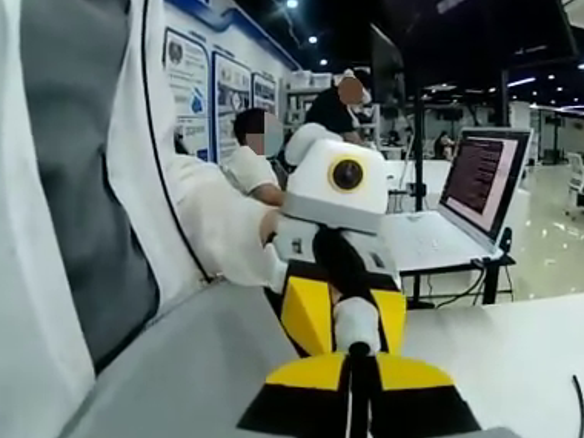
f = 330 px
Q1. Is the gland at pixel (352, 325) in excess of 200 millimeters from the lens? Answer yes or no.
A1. no

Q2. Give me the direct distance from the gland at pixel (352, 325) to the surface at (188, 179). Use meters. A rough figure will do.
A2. 0.27 meters

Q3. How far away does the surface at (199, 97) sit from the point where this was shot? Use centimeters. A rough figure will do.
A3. 232 centimeters

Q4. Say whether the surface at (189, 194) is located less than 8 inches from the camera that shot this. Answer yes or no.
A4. no

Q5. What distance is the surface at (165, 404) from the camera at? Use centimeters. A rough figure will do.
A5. 23 centimeters

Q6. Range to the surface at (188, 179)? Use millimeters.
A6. 355 millimeters

